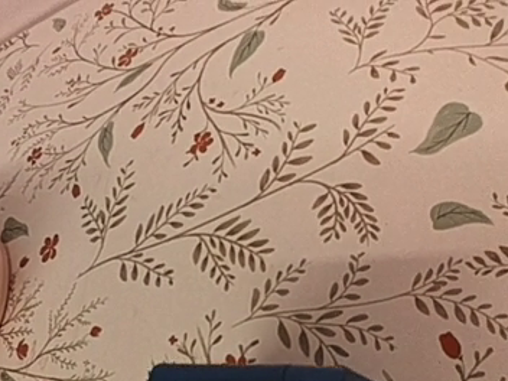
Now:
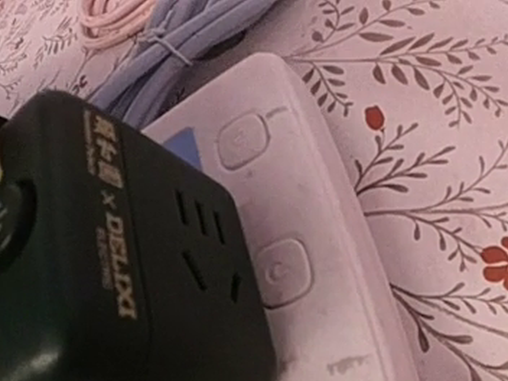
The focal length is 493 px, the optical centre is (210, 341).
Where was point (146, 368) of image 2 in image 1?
out of view
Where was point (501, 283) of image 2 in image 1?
out of view
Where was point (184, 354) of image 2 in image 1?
out of view
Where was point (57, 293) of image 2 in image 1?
out of view
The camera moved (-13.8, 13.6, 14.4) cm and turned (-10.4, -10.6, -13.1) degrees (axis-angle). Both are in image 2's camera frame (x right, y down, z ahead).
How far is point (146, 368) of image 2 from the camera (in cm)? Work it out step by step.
In image 1: out of view, so can't triangulate
Estimated depth ≈ 7.4 cm
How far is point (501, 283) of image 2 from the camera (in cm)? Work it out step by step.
In image 1: out of view, so can't triangulate
Estimated depth ≈ 10.7 cm
